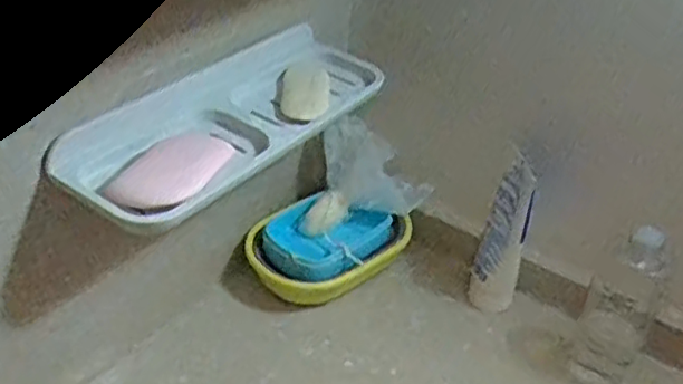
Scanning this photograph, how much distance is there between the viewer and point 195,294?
2.101 feet

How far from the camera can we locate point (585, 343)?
58.7 cm

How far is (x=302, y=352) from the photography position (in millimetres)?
578

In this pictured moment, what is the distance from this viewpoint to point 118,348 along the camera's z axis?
585 millimetres

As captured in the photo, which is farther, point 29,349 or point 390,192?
point 390,192

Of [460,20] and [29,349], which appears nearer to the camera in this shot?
[29,349]

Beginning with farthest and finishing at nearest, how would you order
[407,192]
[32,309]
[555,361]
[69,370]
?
[407,192]
[555,361]
[69,370]
[32,309]

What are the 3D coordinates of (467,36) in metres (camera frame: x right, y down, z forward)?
(0.105, -0.130, 0.596)

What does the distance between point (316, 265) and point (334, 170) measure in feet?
0.34

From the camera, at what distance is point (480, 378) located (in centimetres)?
56.6

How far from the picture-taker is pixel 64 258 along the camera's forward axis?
1.545ft

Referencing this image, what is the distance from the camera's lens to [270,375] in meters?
0.56

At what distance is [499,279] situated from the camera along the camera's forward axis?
61.1 cm

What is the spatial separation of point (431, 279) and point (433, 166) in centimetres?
11.7

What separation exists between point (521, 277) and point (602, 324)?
0.08 meters

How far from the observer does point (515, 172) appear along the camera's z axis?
0.58 metres

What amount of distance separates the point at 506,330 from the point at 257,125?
0.904 ft

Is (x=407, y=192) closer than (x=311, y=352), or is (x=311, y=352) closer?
(x=311, y=352)

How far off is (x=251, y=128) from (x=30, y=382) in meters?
0.23

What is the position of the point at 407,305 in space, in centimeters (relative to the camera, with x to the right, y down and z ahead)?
(5.9, 10.1, 63.5)

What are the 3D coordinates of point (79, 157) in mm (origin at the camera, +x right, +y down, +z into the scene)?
(-157, -20, 430)

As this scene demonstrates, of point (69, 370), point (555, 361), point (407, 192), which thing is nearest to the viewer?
point (69, 370)

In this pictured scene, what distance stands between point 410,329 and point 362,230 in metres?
0.10
